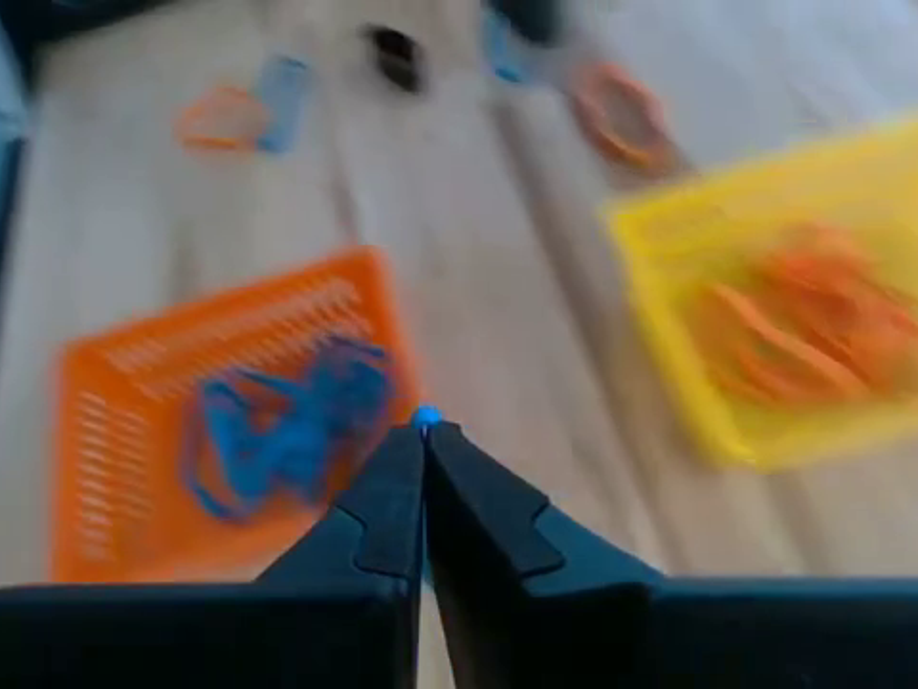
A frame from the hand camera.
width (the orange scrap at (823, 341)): 74 millimeters
